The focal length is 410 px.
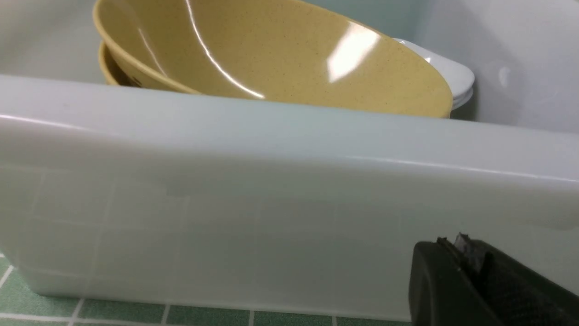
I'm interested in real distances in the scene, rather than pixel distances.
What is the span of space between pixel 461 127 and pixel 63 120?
135mm

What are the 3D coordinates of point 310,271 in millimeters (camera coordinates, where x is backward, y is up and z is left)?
(-195, -51, -10)

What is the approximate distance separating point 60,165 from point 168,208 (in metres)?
0.039

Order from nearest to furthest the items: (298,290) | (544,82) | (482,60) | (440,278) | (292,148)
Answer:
(440,278) → (292,148) → (298,290) → (544,82) → (482,60)

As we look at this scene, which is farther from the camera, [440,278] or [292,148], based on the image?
[292,148]

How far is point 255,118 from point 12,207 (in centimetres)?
10.3

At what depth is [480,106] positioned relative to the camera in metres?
0.415

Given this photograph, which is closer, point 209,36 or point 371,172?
point 371,172

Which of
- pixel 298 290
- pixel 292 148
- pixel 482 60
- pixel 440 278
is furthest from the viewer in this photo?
pixel 482 60

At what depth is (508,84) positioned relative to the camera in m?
0.377

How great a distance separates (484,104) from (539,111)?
3.19 inches

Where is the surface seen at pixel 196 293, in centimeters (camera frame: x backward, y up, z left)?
(-21.9, -6.9, 4.9)

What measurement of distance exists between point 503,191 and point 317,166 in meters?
0.063

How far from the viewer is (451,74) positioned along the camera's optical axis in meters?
0.432

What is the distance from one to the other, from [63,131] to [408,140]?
0.368 feet

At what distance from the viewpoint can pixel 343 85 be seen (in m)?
0.324

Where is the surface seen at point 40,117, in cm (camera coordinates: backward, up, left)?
(-13.2, 1.4, 7.8)

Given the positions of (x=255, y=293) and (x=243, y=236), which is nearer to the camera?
(x=243, y=236)

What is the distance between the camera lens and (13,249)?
7.48 inches

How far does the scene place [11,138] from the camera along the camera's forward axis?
0.434 ft

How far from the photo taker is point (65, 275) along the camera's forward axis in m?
0.207

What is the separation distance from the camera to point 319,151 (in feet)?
0.438

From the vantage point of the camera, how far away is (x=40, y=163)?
0.140m
